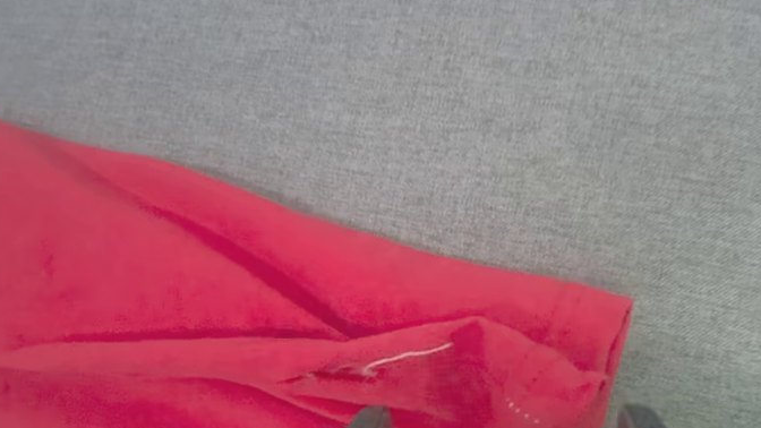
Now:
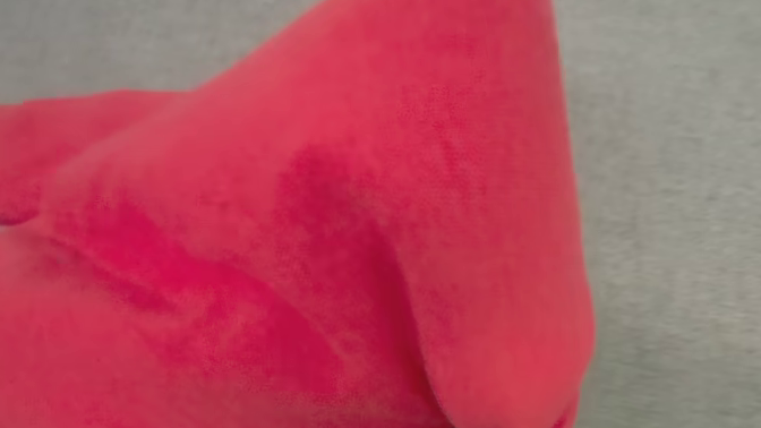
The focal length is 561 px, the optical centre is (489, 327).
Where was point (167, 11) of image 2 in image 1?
out of view
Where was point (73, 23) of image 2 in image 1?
out of view
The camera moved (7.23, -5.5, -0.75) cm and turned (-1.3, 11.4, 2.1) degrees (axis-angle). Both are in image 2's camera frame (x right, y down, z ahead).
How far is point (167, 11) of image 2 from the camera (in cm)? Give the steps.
Same point in image 1: out of view, so can't triangulate
Depth ≈ 18.9 cm
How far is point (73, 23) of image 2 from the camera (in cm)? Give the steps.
Same point in image 1: out of view, so can't triangulate
Depth ≈ 18.6 cm
